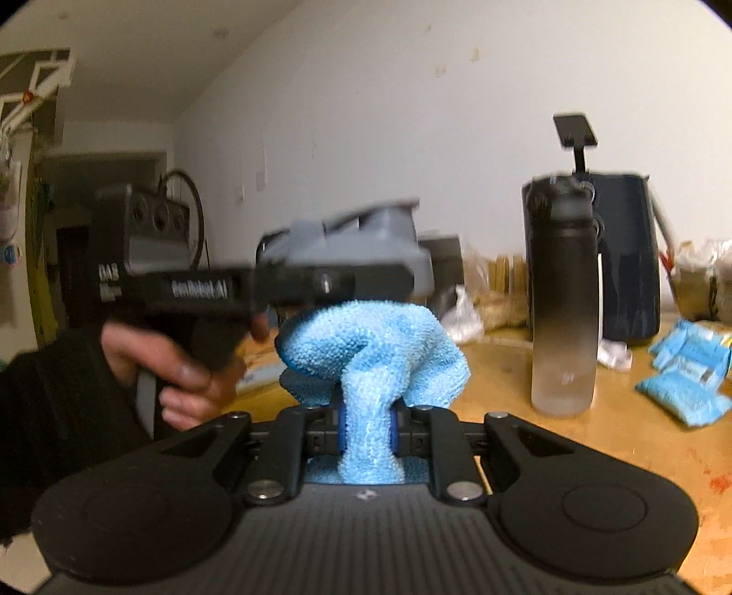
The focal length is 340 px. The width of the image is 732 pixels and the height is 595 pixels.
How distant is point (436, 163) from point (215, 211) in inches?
62.00

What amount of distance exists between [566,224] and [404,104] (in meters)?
1.046

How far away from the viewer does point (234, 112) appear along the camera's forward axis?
1744 millimetres

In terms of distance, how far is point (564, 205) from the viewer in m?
0.268

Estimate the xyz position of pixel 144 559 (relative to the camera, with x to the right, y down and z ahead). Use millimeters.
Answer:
(-32, 36, 31)

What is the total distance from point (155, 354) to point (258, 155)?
1763 millimetres

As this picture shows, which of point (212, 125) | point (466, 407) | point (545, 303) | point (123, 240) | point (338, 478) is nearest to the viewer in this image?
point (338, 478)

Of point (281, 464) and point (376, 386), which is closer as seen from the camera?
point (281, 464)

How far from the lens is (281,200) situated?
1.581 metres

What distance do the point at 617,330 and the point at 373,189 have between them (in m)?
1.000

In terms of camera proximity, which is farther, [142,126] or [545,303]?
[142,126]

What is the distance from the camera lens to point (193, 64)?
1.641 metres

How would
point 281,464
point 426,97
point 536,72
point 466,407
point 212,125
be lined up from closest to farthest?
point 281,464 → point 466,407 → point 536,72 → point 426,97 → point 212,125

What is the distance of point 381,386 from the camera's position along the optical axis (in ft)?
0.350

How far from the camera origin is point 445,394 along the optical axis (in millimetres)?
130

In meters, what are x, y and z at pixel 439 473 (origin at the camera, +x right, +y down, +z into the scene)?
(0.015, 0.033, 0.062)

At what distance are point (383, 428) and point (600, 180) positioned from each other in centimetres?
54.0

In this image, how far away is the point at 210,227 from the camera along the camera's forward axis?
6.900ft

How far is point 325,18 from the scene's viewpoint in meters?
1.193

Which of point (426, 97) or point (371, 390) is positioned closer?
point (371, 390)

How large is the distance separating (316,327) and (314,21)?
6.027ft

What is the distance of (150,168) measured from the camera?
8.042 ft

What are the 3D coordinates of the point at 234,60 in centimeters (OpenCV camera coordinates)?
(-86.7, -166.4, 169.8)
